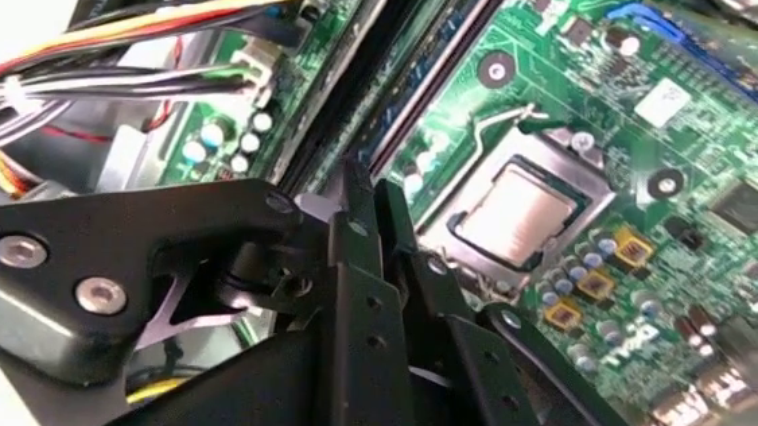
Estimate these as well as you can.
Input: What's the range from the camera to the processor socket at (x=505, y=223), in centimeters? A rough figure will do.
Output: around 19 centimeters
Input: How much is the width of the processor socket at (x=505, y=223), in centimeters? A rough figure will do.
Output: around 6 centimeters
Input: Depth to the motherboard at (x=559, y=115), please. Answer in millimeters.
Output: around 175 millimeters
